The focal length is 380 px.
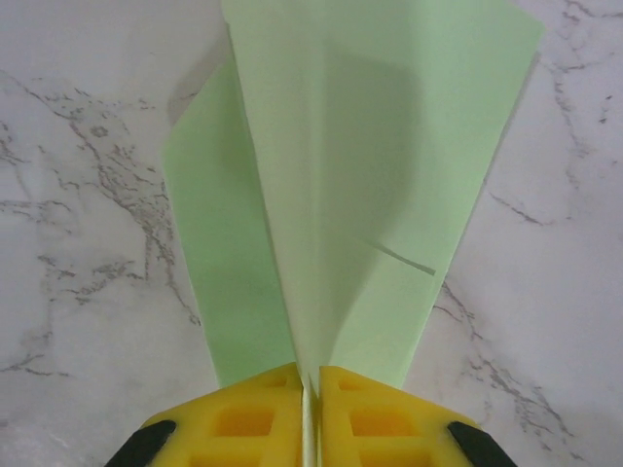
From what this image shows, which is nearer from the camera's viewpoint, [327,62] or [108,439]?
[108,439]

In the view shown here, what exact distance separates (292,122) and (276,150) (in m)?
0.012

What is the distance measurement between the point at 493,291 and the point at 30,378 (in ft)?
0.441

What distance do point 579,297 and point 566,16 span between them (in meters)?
0.109

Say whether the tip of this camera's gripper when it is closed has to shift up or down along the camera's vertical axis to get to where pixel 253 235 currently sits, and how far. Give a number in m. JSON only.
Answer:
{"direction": "up", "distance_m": 0.036}

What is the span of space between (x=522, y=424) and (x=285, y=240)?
0.276 ft

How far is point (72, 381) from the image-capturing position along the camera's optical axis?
0.104 meters

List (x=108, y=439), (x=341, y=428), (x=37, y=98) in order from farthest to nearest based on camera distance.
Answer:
(x=37, y=98)
(x=108, y=439)
(x=341, y=428)

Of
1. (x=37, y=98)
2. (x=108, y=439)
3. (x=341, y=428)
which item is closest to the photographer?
(x=341, y=428)

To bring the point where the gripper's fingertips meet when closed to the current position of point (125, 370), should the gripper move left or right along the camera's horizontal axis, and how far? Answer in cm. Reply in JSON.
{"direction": "left", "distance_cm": 5.2}

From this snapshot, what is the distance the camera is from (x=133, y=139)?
4.93 inches

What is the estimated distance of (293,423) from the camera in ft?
0.210

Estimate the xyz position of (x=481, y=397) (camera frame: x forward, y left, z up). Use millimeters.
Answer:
(107, -48, -45)

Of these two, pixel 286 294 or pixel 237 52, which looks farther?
pixel 237 52

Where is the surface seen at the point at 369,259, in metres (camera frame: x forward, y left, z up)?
(0.114, -0.017, -0.007)

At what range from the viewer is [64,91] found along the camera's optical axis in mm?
129

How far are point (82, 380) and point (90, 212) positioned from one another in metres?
0.049

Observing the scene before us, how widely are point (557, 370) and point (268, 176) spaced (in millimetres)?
103

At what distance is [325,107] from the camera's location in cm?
12.9

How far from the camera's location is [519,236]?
0.120m

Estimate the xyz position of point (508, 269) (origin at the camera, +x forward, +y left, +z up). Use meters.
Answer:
(0.117, -0.061, -0.010)

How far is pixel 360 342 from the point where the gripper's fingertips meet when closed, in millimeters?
21

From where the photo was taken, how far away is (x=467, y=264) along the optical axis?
117mm

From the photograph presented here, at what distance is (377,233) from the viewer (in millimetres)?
117

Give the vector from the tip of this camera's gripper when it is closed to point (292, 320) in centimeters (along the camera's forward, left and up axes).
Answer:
(1.6, 0.6, 1.2)

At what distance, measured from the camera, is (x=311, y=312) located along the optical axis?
110mm

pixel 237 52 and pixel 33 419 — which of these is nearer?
pixel 33 419
